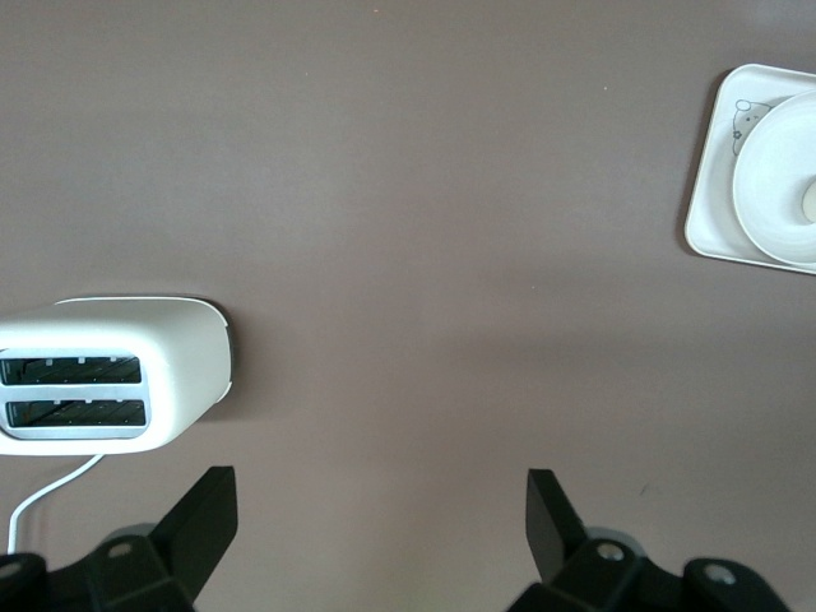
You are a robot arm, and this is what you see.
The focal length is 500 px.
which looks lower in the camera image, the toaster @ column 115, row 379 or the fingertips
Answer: the fingertips
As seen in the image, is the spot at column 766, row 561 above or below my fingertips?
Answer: below
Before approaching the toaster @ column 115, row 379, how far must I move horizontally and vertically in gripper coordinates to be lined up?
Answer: left 27.1 centimeters, down 2.8 centimeters
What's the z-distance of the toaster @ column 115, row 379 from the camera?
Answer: ~46.5 centimeters
